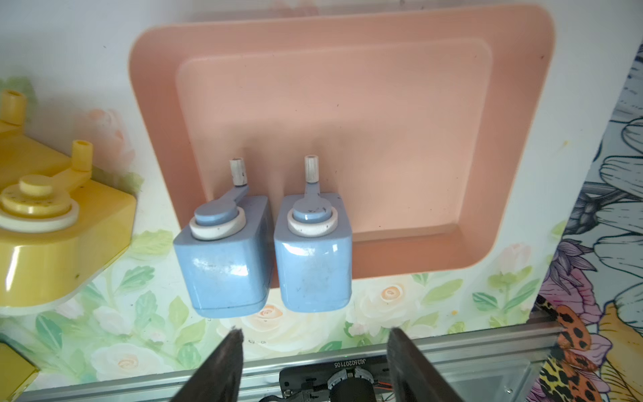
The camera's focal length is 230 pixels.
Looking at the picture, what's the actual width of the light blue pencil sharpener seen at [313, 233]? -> about 5.1 cm
